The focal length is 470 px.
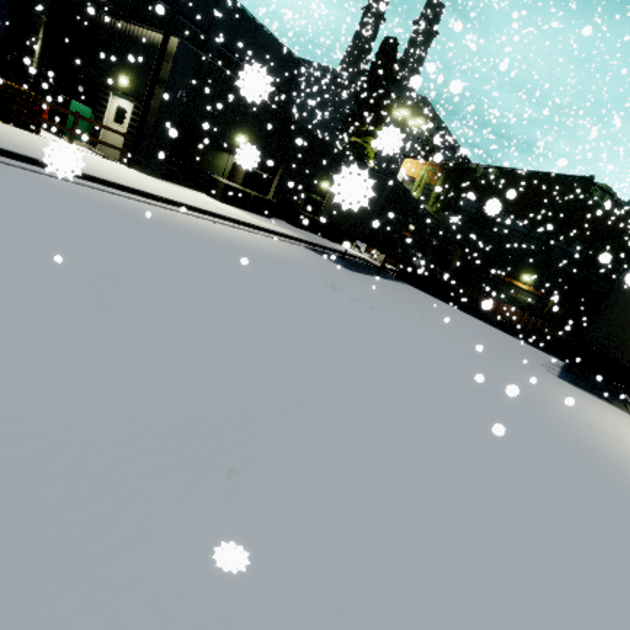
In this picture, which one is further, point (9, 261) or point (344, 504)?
point (9, 261)

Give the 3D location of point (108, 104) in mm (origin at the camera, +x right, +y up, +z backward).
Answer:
(-8425, 8572, -20554)

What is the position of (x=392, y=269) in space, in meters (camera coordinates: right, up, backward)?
(5.70, 3.19, -34.07)

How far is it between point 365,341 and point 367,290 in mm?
7728

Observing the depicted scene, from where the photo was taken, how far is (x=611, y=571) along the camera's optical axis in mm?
4290

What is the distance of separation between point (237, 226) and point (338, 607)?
1632cm

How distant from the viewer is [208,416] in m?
4.08

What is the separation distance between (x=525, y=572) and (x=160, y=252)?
26.3 feet

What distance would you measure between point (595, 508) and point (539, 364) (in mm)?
12807

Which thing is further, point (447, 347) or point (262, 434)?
point (447, 347)

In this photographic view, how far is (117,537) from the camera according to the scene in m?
2.51

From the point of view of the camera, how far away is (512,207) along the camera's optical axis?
31.6 m

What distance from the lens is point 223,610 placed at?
7.56ft

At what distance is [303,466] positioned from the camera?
3.91m

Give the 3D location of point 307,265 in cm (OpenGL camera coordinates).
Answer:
(-21, 165, -1632)

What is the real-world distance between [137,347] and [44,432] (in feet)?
5.92

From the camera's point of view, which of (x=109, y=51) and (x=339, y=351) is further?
(x=109, y=51)

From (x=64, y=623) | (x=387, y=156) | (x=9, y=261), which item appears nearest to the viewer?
(x=64, y=623)

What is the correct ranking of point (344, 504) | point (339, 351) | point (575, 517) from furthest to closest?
point (339, 351) > point (575, 517) > point (344, 504)

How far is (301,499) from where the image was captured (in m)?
3.45

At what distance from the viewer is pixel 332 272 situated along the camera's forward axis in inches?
682

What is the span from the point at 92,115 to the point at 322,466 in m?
21.5

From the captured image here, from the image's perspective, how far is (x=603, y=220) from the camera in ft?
94.4
